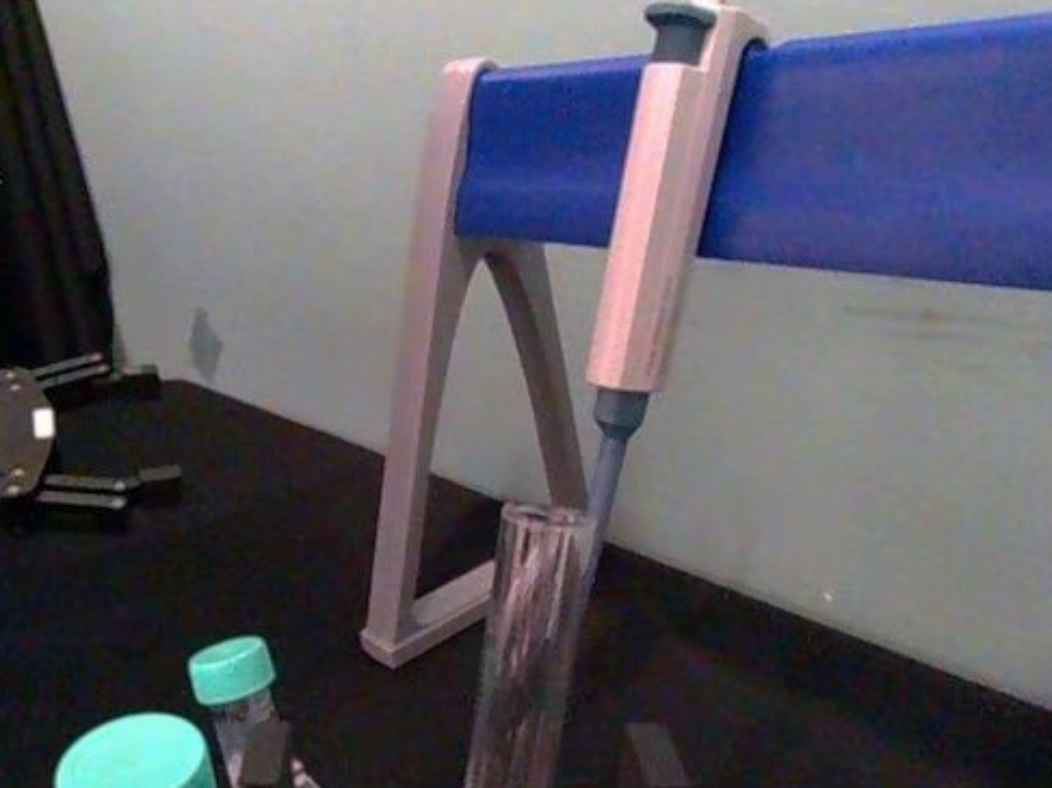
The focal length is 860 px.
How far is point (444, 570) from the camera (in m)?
0.50
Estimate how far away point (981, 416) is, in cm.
35.1
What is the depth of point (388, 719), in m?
0.39
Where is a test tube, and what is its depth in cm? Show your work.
Pixel: (546, 540)
Endpoints: (475, 708), (560, 721)
Size in pixels = sqrt((560 - 475)^2 + (721 - 708)^2) = 86 px
Actual size: about 1.7 cm
Depth = focal length * actual size / size in pixels = 860 * 1.7 / 86 = 17.0 cm
